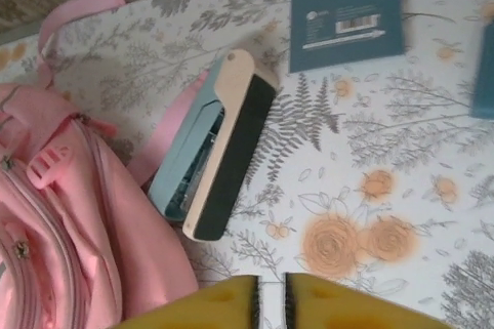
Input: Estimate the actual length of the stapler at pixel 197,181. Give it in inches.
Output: 5.8
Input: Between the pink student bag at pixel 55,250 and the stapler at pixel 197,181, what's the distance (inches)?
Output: 4.5
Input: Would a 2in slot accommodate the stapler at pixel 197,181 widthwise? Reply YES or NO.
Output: NO
